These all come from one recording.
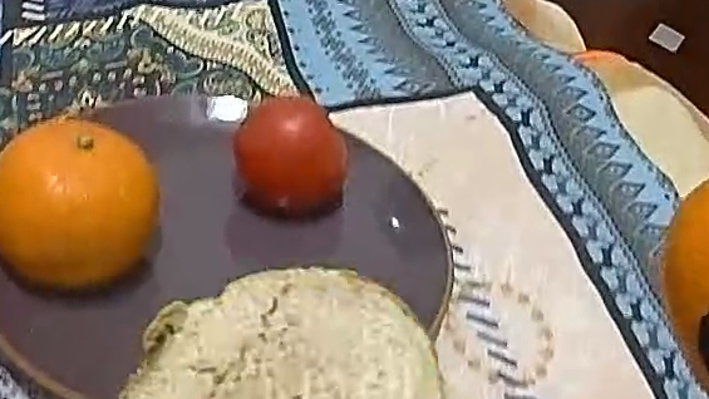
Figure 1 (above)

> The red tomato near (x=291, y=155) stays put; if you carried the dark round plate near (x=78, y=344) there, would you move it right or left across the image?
Right
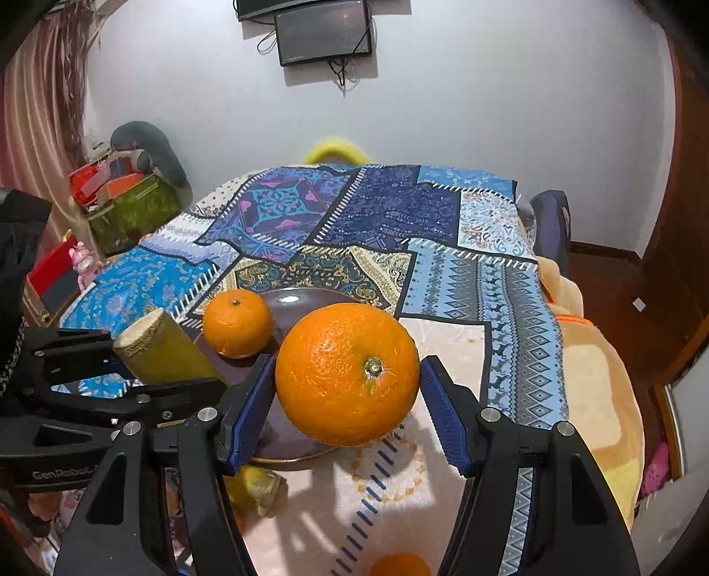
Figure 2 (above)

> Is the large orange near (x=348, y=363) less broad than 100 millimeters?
Yes
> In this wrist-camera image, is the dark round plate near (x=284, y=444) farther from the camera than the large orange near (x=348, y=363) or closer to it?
Farther
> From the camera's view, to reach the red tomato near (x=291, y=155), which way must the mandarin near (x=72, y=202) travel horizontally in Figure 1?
Right
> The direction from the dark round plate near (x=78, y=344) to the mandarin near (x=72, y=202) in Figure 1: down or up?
Up
